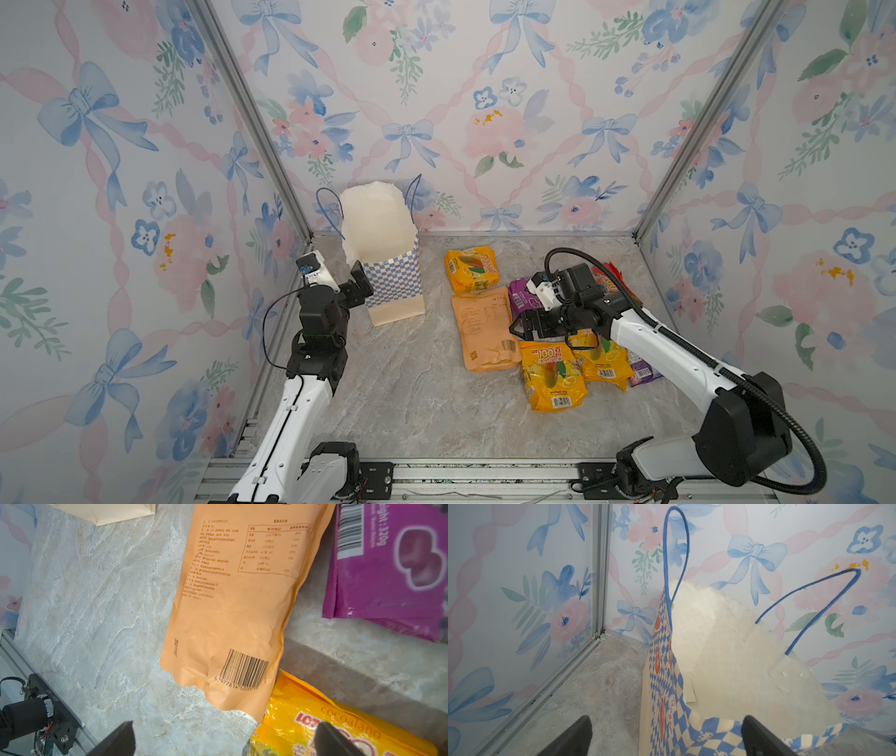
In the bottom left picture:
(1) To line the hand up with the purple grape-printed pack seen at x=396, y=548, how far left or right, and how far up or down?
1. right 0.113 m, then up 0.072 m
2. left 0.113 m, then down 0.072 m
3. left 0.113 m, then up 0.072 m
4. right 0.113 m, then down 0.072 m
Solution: 1.
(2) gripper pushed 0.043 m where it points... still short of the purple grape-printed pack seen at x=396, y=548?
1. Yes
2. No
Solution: 1.
